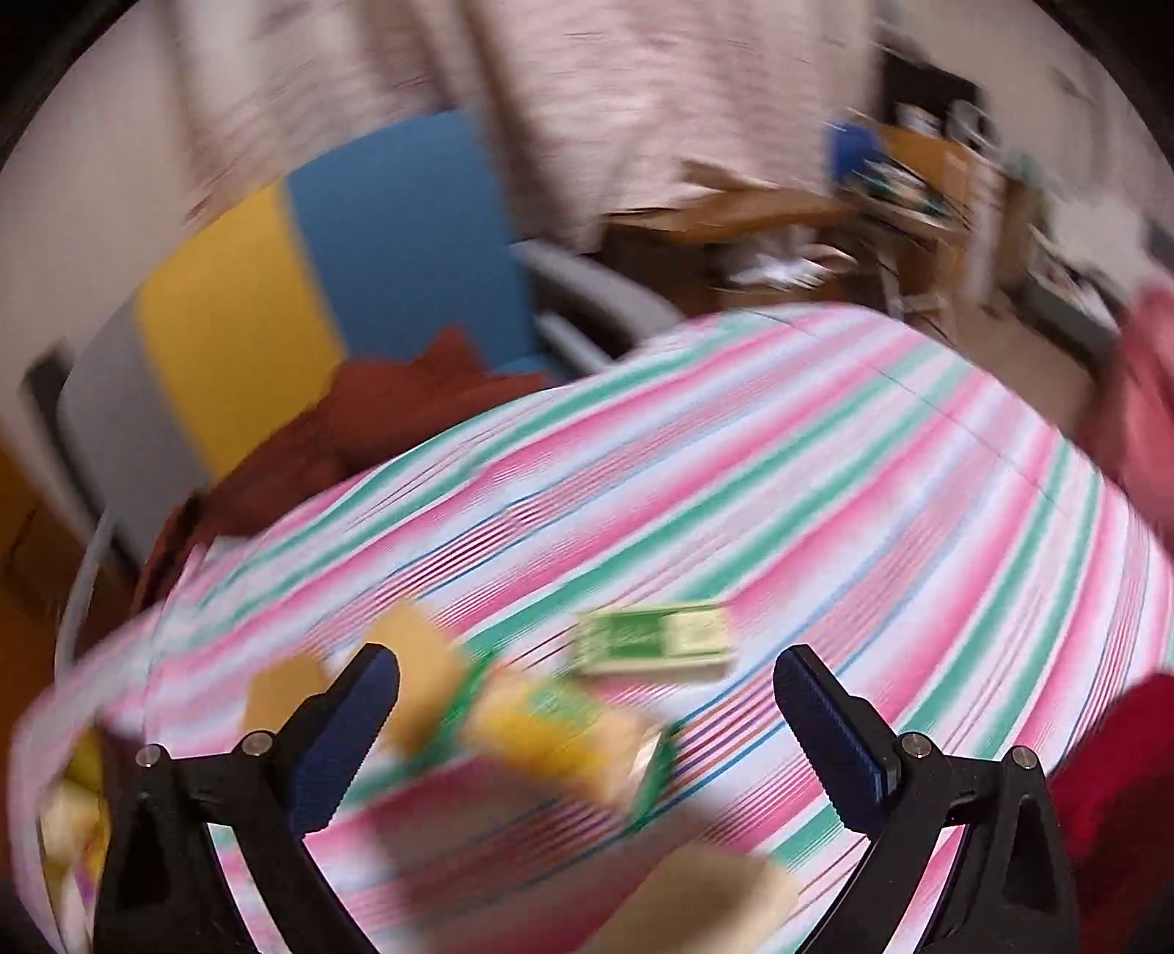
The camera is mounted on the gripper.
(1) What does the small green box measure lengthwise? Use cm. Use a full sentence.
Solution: Judging from the image, the small green box is about 7.2 centimetres long.
